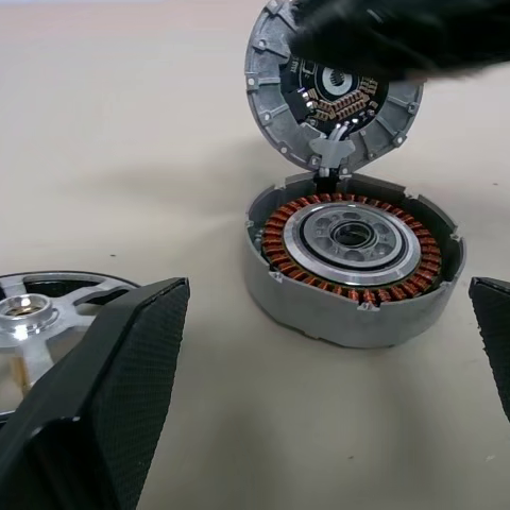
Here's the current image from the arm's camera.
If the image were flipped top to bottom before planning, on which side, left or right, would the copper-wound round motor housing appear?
Right.

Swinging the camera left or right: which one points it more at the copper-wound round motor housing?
Right.

